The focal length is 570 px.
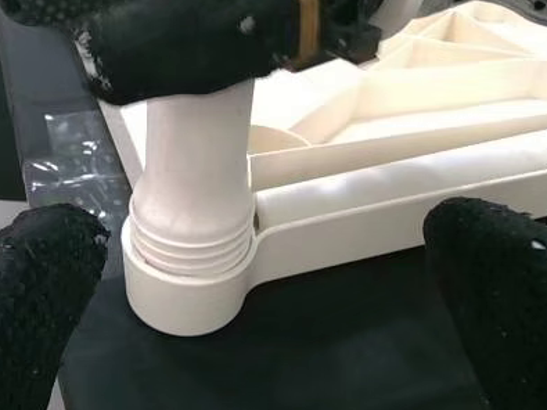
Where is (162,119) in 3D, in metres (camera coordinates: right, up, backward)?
(-0.040, 0.030, -0.197)

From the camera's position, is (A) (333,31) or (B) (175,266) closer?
(A) (333,31)

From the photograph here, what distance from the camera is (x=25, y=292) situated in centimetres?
7.2

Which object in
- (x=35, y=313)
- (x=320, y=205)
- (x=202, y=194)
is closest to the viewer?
(x=35, y=313)

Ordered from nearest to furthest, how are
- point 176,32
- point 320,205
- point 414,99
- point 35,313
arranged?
point 35,313
point 176,32
point 320,205
point 414,99

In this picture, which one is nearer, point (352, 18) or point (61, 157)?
point (352, 18)

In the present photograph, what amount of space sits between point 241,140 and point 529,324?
0.145 meters

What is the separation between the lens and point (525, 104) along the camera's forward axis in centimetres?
46.5

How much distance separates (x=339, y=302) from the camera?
0.955ft

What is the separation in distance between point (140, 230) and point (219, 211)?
34 mm

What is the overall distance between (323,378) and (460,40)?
370 mm

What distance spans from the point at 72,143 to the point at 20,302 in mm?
302

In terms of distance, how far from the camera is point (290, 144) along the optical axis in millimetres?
316

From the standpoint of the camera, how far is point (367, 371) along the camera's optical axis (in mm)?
264

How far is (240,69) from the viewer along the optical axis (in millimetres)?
149

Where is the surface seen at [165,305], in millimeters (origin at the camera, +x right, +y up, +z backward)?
(-46, -42, -237)

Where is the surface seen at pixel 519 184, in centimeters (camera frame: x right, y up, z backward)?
(13.7, 1.2, -33.0)

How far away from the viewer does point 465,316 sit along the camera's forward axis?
0.093 meters

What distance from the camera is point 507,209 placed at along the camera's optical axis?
0.096 meters

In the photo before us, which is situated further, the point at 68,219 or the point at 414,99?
the point at 414,99

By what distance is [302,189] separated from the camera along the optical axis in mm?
284

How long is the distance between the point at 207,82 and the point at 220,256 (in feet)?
0.321

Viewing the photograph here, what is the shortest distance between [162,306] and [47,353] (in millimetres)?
165
